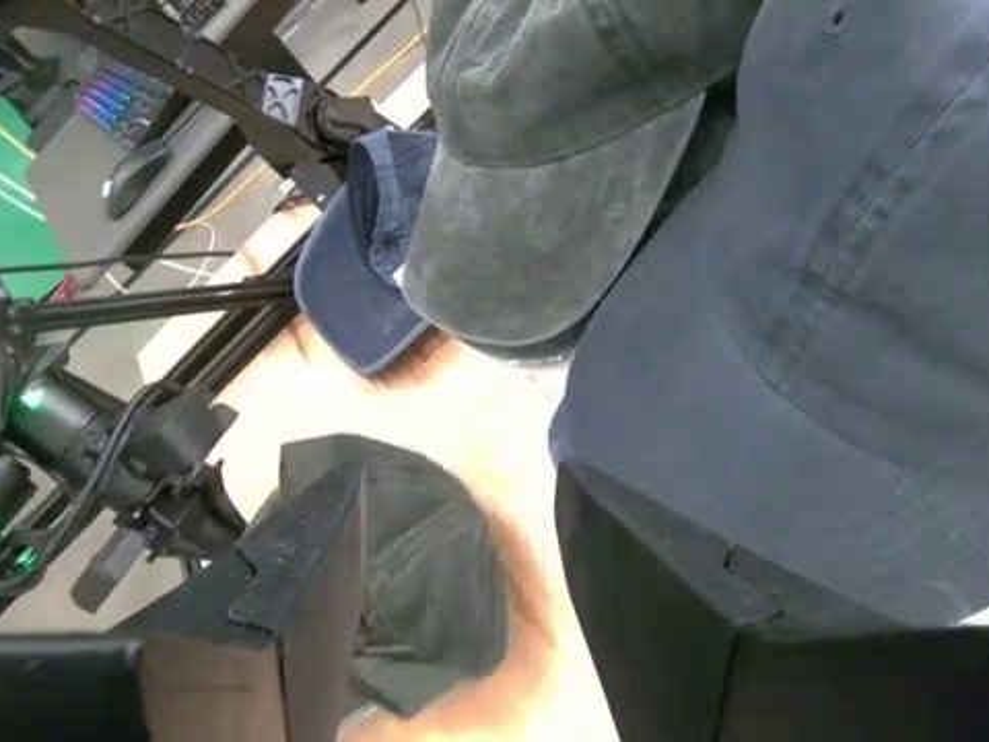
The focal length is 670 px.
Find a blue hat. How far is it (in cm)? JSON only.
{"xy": [359, 312], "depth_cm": 61.9}
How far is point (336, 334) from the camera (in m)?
0.618
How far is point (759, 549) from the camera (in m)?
0.204
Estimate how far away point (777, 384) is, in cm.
19.0
